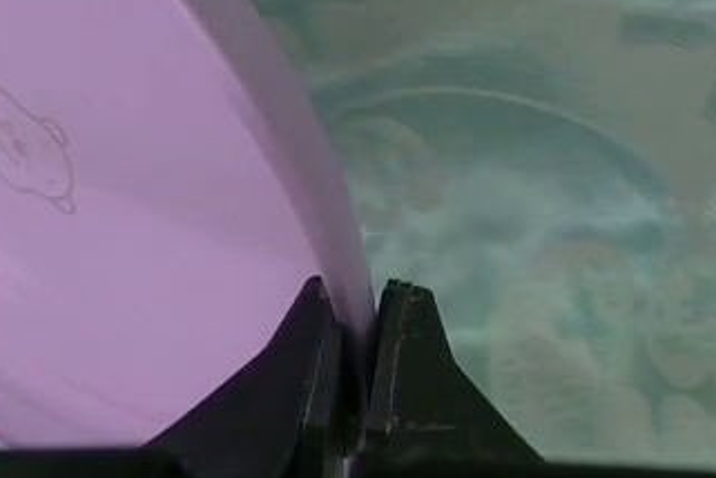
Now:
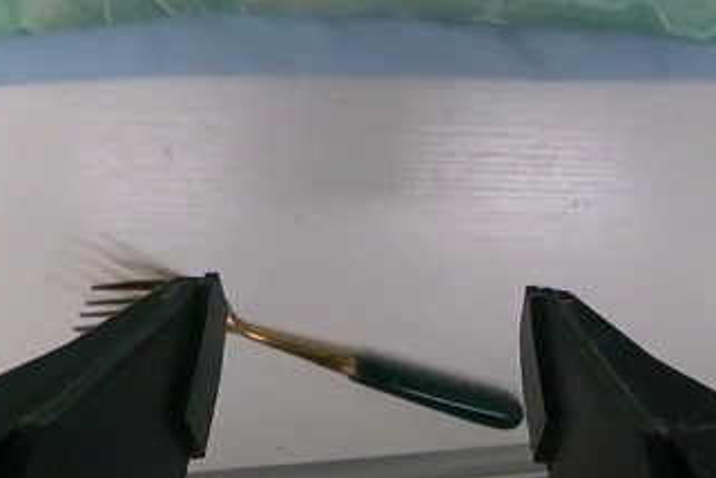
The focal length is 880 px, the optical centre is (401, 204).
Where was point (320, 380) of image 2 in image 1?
out of view
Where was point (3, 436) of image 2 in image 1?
on the gripper
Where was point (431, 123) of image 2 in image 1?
out of view
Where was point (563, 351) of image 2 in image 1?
on the gripper
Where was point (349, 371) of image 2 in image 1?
out of view
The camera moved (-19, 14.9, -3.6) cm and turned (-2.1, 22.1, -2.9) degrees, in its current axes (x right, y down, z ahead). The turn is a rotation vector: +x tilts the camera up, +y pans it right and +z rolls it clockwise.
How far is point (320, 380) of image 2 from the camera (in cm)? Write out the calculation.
In image 1: out of view, so can't triangulate
Depth: about 35.5 cm
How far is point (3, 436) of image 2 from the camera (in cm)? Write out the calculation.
In image 1: it moves with the camera, so can't triangulate
Depth: about 8.1 cm
